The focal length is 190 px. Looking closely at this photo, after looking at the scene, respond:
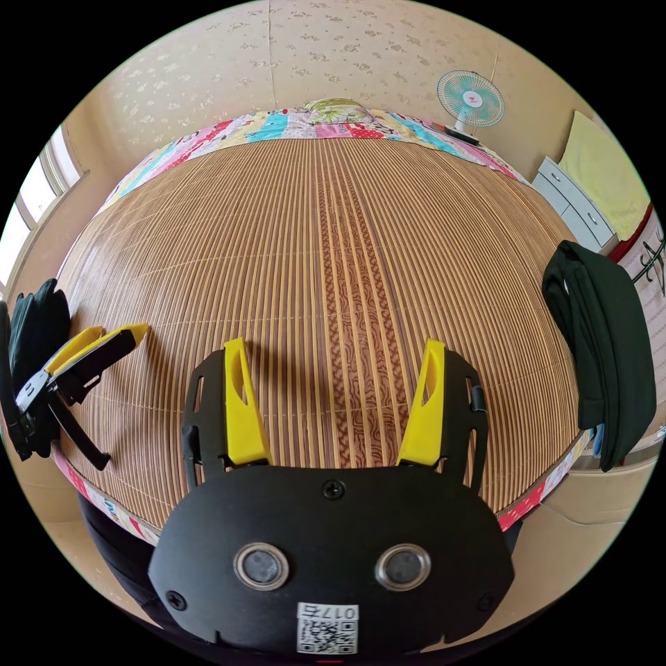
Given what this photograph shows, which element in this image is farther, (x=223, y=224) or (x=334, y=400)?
(x=223, y=224)

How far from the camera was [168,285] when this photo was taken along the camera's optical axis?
208 millimetres

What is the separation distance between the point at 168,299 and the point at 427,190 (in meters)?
0.498

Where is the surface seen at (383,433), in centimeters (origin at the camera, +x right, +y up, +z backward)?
(4.4, -8.5, -16.1)

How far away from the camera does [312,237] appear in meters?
0.241

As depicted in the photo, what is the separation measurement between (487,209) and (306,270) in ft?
1.525

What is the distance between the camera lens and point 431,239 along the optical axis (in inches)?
9.86

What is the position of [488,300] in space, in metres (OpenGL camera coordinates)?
(0.212, 0.056, -0.217)

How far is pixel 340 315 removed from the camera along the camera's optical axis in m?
0.200

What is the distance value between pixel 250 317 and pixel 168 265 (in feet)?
0.629

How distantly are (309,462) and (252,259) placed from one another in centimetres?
23.7

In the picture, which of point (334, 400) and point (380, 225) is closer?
point (334, 400)

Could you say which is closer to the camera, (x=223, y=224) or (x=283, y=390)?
(x=283, y=390)

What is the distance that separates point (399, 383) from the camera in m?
0.178

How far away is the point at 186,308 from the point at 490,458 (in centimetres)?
39.5

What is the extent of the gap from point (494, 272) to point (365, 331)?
25.1cm

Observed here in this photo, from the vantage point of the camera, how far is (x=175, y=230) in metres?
0.249

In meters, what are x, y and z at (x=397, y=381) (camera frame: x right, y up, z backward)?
(0.059, -0.039, -0.178)

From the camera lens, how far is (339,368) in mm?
182

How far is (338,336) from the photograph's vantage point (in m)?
0.192

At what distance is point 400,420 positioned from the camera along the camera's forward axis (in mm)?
166
